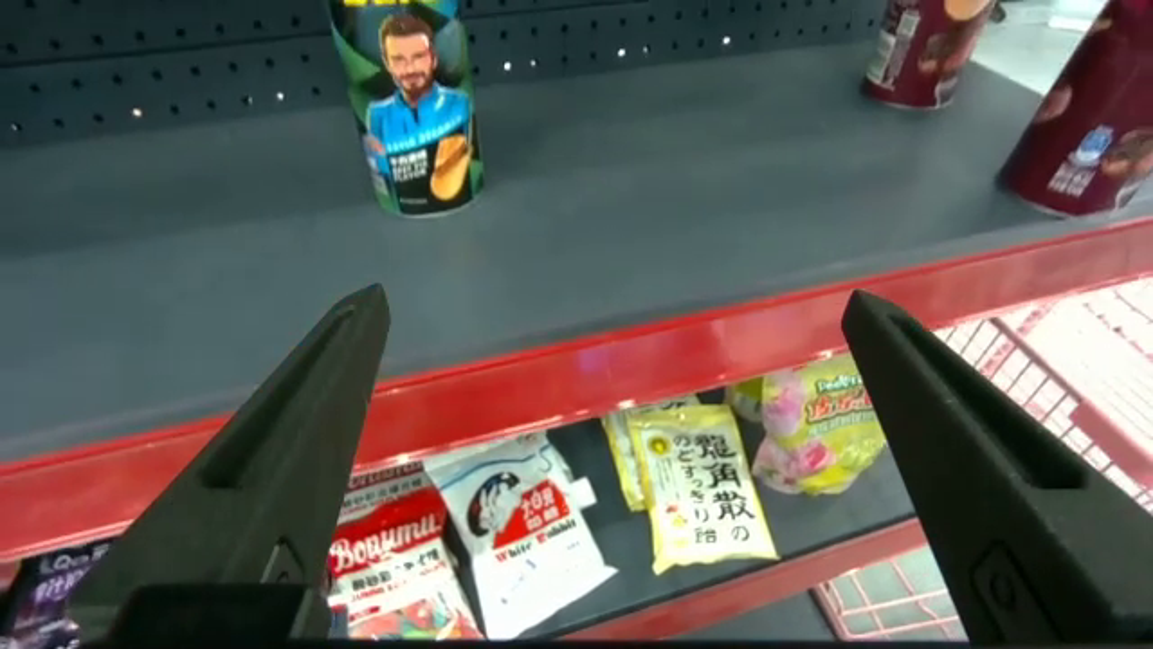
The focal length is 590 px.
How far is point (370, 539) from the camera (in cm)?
60.0
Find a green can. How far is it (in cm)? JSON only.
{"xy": [402, 38], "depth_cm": 28.1}
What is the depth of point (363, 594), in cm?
57.4
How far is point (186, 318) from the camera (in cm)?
29.2
